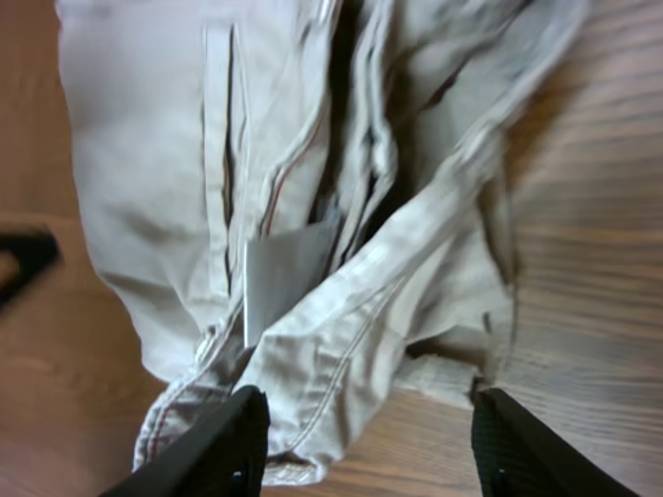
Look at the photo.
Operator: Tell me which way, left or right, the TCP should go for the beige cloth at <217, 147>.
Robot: My answer: left.
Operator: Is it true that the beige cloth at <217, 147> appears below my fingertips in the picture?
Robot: No.
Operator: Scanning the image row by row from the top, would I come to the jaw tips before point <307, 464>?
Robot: Yes.
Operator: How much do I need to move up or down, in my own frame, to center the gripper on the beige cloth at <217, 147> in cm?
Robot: Jog 2.3 centimetres up.
